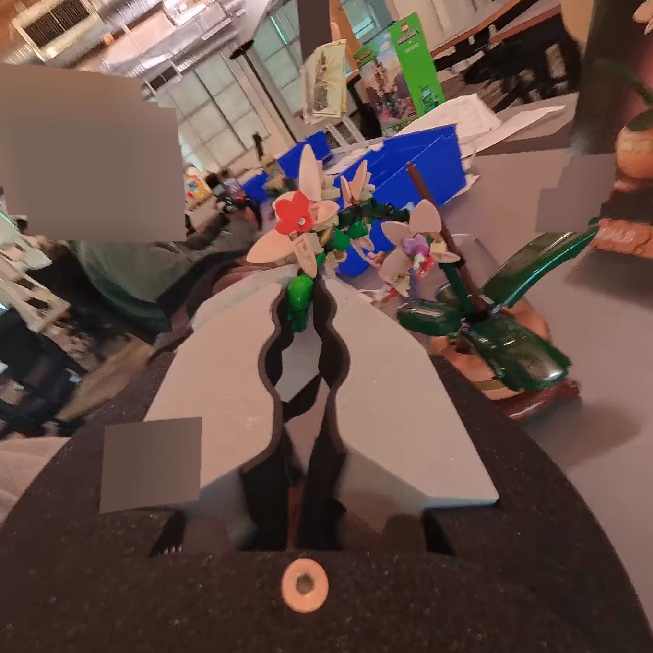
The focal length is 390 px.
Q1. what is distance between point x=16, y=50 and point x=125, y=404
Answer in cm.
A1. Just about 522.7 cm.

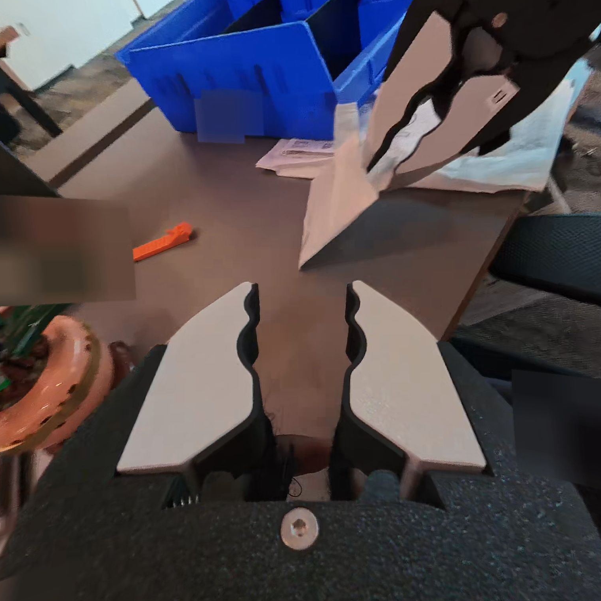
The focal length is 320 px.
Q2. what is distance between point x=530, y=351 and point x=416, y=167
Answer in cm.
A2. Just about 82.1 cm.

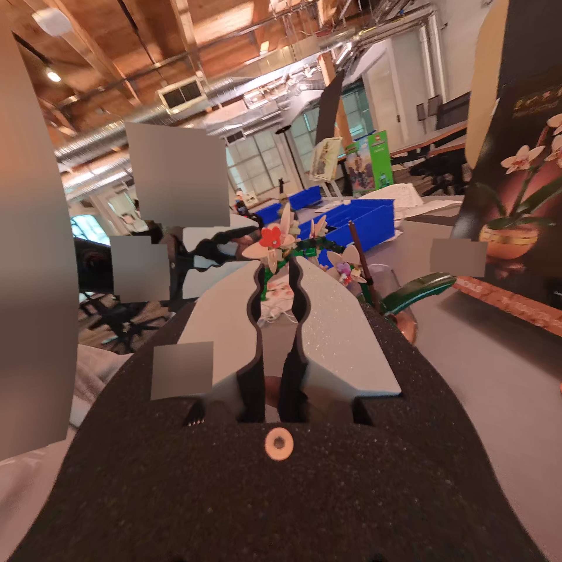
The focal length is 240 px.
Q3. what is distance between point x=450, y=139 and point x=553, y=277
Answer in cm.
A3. Just about 265.9 cm.

